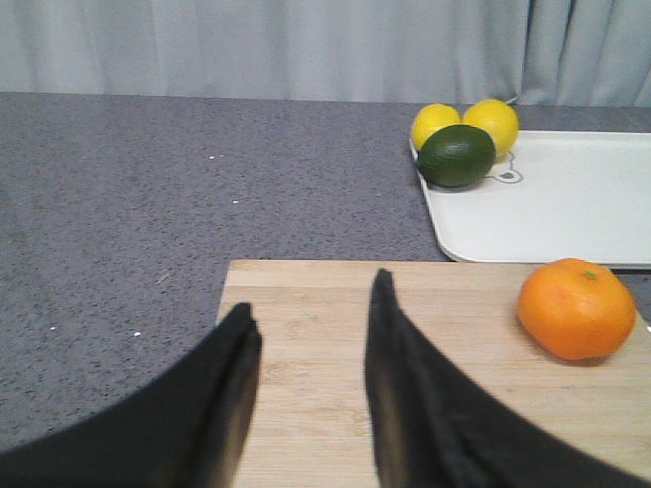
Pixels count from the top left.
the spot at pixel (141, 455) → the spot at pixel (521, 432) length (cm): 5
the spot at pixel (454, 275)–the spot at pixel (506, 295) distance (cm): 4
the spot at pixel (59, 166) depth (from camera) (cm): 59
range the spot at pixel (158, 449) to the spot at pixel (59, 166) (cm): 61
the spot at pixel (641, 357) depth from viewpoint (cm): 38
shallower of the spot at pixel (506, 295) and the spot at pixel (141, 455): spot at pixel (141, 455)
